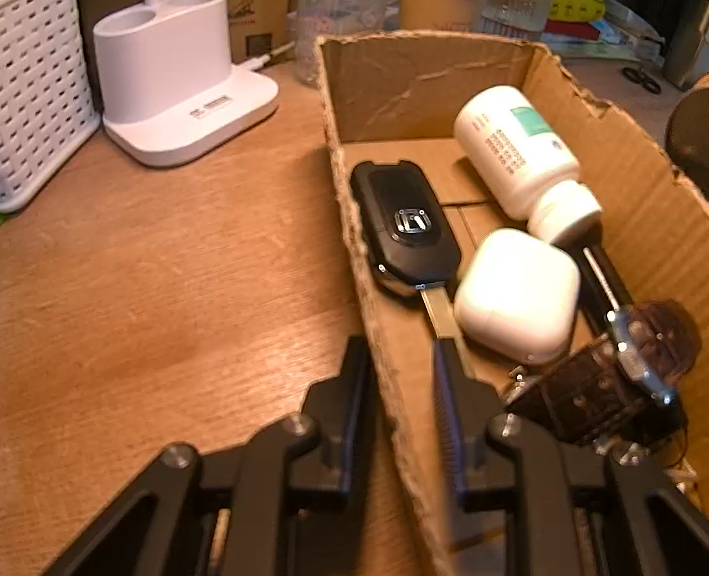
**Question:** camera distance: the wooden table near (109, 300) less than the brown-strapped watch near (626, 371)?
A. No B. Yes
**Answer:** A

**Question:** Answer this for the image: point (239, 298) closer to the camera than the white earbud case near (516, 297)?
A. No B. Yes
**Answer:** A

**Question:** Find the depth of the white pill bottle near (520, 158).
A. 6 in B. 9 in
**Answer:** A

